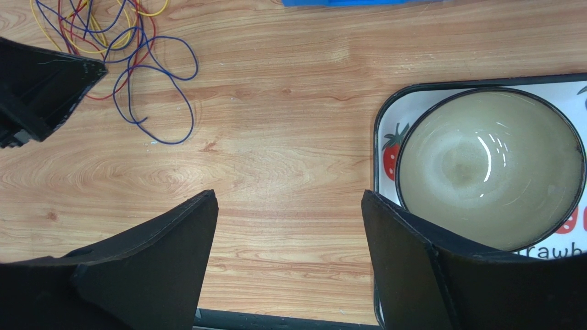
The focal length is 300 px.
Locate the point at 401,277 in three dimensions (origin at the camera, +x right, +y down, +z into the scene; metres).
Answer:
(0.037, 0.037, 0.097)

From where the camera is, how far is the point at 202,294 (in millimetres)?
370

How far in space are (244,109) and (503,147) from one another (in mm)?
253

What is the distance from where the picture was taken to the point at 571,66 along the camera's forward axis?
0.262 meters

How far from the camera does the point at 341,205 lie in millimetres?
320

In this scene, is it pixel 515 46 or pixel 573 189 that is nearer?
pixel 573 189

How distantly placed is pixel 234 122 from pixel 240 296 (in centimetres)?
21.0

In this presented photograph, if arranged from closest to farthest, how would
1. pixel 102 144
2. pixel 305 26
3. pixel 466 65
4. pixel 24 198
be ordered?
pixel 466 65 < pixel 305 26 < pixel 102 144 < pixel 24 198

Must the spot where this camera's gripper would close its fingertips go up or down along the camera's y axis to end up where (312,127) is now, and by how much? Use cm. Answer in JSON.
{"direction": "up", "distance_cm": 5.7}

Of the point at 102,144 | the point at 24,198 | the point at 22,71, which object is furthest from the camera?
the point at 24,198

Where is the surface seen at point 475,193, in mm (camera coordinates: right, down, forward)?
(171, 27, 270)

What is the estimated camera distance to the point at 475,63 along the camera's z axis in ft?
0.912

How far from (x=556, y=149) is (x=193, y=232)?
26.5 cm

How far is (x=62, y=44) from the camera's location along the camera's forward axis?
37.7 centimetres

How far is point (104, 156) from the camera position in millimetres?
381

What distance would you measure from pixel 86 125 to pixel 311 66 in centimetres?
30.0

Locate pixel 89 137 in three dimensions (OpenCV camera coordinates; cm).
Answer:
(-26.1, -3.4, 38.3)

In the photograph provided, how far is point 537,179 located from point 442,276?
23.3 centimetres

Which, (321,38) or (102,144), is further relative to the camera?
(102,144)

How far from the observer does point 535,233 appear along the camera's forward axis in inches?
8.83

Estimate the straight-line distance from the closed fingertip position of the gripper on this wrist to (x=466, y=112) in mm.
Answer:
178

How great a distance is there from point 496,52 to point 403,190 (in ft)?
0.540

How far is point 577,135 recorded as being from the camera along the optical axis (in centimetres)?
20.7

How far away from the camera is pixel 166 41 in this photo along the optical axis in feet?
1.133

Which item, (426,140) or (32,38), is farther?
(32,38)

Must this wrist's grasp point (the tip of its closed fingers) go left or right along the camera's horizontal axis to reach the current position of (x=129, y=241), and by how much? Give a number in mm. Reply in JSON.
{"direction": "left", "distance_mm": 46}

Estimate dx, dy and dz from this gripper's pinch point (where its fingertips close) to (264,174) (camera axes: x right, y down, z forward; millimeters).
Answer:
(-28, -5, 186)
